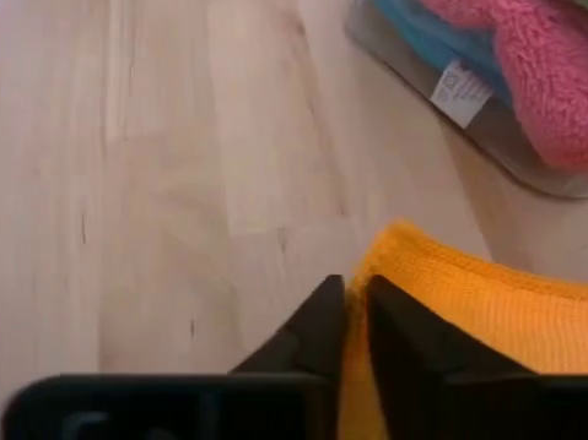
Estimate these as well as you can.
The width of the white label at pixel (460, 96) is 0.8 inches.
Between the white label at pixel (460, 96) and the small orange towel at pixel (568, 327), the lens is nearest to the small orange towel.
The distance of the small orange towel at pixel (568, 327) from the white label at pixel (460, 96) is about 3.6 inches.
